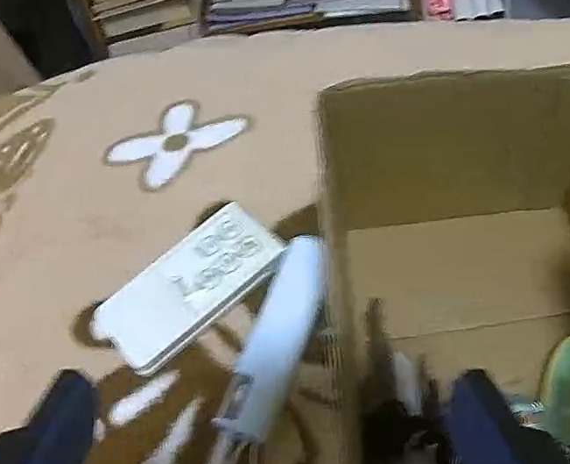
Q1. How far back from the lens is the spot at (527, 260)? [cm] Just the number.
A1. 28.0

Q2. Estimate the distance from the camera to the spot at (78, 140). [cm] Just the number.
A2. 42.5

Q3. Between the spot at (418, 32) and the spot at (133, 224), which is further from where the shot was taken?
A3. spot at (418, 32)

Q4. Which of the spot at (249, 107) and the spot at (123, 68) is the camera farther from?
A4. spot at (123, 68)

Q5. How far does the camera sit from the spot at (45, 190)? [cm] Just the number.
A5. 39.3

